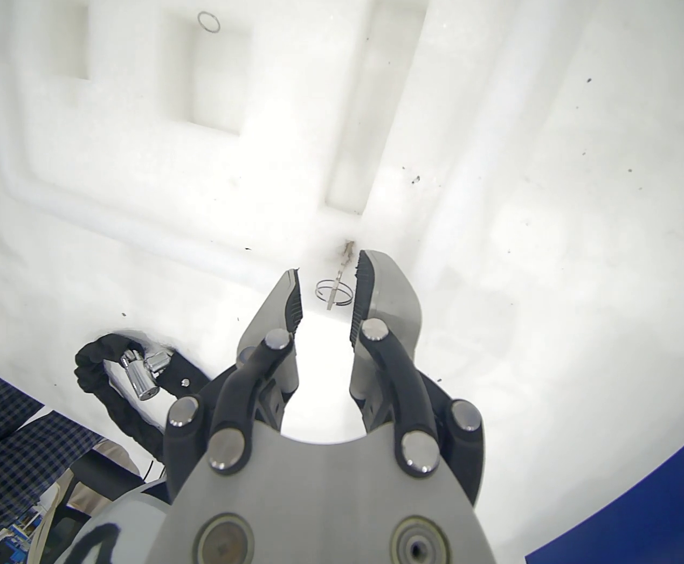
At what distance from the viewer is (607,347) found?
17.3 cm

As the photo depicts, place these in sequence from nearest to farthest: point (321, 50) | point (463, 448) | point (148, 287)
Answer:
1. point (463, 448)
2. point (321, 50)
3. point (148, 287)

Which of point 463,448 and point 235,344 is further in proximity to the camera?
point 235,344

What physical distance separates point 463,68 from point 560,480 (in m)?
0.349

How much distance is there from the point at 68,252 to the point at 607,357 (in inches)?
18.14

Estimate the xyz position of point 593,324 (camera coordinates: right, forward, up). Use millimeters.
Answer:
(169, 169, -29)

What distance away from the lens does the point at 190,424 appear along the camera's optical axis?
0.225 feet

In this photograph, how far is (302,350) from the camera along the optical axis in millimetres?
226

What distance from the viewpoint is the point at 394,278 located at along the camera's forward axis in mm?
107

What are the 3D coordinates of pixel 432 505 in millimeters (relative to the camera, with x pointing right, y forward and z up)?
(19, 53, -47)

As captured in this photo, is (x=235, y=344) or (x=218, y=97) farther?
(x=235, y=344)

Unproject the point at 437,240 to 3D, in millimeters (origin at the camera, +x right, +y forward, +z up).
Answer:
(47, 129, 20)

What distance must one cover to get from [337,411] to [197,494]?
216 millimetres

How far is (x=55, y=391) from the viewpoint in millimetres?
359

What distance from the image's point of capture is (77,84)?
0.124 meters

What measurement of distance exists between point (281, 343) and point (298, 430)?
0.235 meters

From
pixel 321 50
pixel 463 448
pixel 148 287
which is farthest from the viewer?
pixel 148 287

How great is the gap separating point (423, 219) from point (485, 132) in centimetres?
4.4

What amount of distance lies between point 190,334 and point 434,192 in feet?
0.792

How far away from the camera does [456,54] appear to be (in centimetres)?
9.5

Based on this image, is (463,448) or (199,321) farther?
(199,321)

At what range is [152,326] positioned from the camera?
9.69 inches

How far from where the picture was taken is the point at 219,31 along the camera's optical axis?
10.5cm
